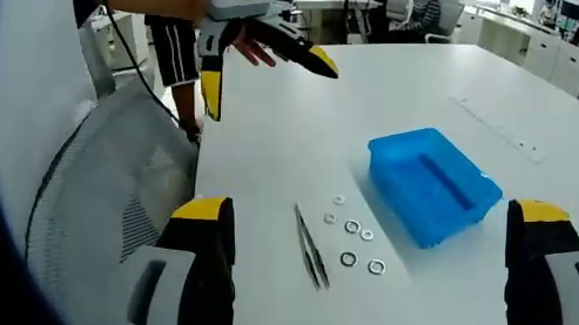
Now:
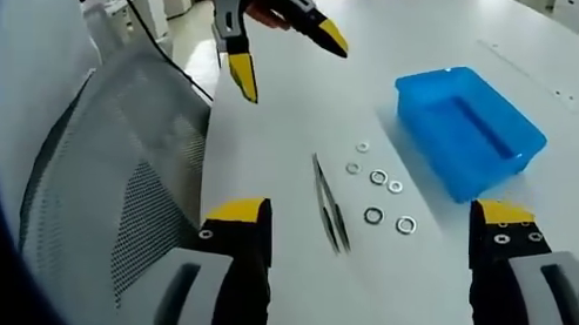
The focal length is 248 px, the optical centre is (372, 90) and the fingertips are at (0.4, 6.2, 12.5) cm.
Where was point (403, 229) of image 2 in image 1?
[374, 270]
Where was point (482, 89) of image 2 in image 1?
[446, 148]
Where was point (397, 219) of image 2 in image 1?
[369, 262]
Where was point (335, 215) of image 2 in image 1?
[315, 258]
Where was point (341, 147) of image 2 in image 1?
[319, 198]
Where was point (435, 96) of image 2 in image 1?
[403, 155]
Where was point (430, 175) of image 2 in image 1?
[398, 225]
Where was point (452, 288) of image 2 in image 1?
[419, 320]
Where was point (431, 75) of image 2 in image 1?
[400, 137]
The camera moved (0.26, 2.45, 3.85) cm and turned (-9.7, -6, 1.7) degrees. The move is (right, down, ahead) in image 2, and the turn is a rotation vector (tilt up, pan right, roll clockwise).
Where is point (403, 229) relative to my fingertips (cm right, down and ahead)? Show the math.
Same point in image 1: (374, 270)
Lens distortion: too large to triangulate
Depth ≈ 20.4 cm
Right of the camera ≈ 2.9 cm
Down from the camera ≈ 12.9 cm
Offset = (right, down, depth) - fingertips = (2.9, 12.9, 20.4) - (0.4, 6.2, 12.5) = (2.5, 6.7, 7.9) cm
Would the fingertips close on that exact spot? no
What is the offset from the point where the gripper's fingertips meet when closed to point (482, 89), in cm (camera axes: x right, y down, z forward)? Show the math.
Same point in image 1: (446, 148)
Lens distortion: too large to triangulate
Depth ≈ 32.0 cm
Right of the camera ≈ 15.1 cm
Down from the camera ≈ -0.2 cm
Offset = (right, down, depth) - fingertips = (15.1, -0.2, 32.0) - (0.4, 6.2, 12.5) = (14.7, -6.4, 19.5) cm
Would the fingertips close on that exact spot? no
